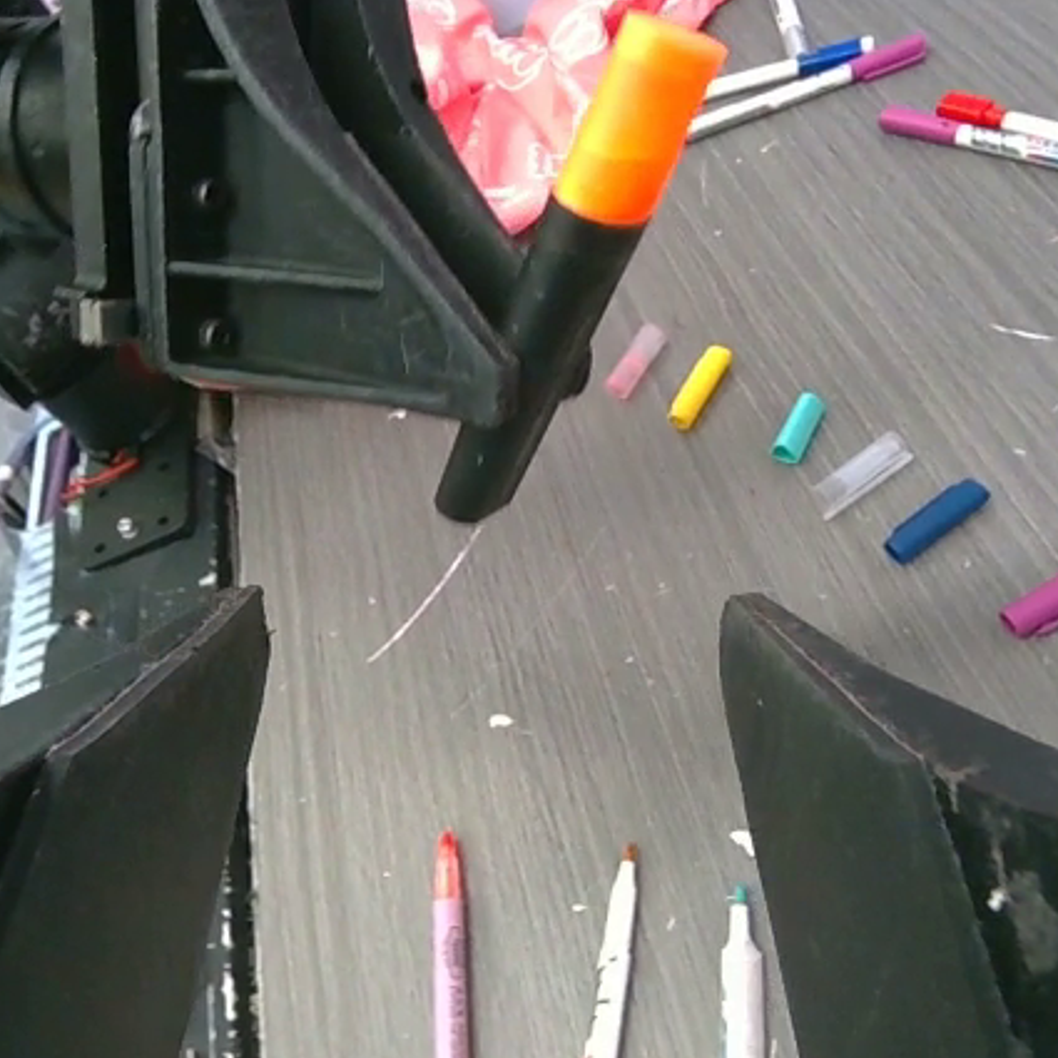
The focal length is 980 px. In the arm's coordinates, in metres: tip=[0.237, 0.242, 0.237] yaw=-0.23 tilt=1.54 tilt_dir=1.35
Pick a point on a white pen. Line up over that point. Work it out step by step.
White pen: pixel (743, 957)
Going straight down, the gripper lands at: (706, 953)
Error right in the image ≈ 0.012 m
Error up in the image ≈ -0.003 m
Image right, in the arm's axes = (cos(yaw), sin(yaw)) = (cos(-0.23), sin(-0.23)) = (0.974, -0.228)
Image up, in the arm's axes = (-sin(yaw), cos(yaw)) = (0.228, 0.974)
Move = error right × image right + error up × image up = 0.012 × (0.974, -0.228) + (-0.003) × (0.228, 0.974) = (0.011, -0.006) m
New position = tip + move = (0.237, 0.242) + (0.011, -0.006) = (0.248, 0.236) m
Distance to move = √(0.011² + (-0.006)²) = 0.013 m
Already lined up (within 0.02 m)? 0.013 < 0.02, so yes
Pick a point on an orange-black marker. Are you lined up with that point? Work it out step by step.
Orange-black marker: pixel (626, 153)
Going straight down, the gripper lands at: (706, 953)
Error right in the image ≈ 0.031 m, after correcting for the viewing angle (in raw pixels, the point is left of the landing spot)
Error up in the image ≈ 0.070 m
Image right, in the arm's axes = (cos(yaw), sin(yaw)) = (cos(-0.23), sin(-0.23)) = (0.974, -0.228)
Image up, in the arm's axes = (-sin(yaw), cos(yaw)) = (0.228, 0.974)
Move = error right × image right + error up × image up = 0.031 × (0.974, -0.228) + 0.070 × (0.228, 0.974) = (0.046, 0.061) m
New position = tip + move = (0.237, 0.242) + (0.046, 0.061) = (0.283, 0.303) m
Distance to move = √(0.046² + 0.061²) = 0.076 m
Lined up (within 0.02 m)? 0.076 ≥ 0.02, so no
